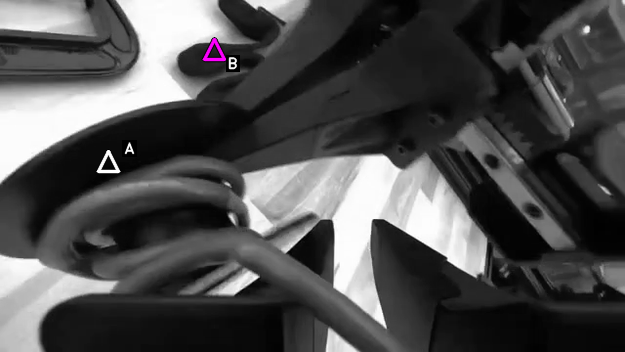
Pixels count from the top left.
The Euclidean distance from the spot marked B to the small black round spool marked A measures 23 centimetres.
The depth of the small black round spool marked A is 7 centimetres.
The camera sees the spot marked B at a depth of 27 centimetres.
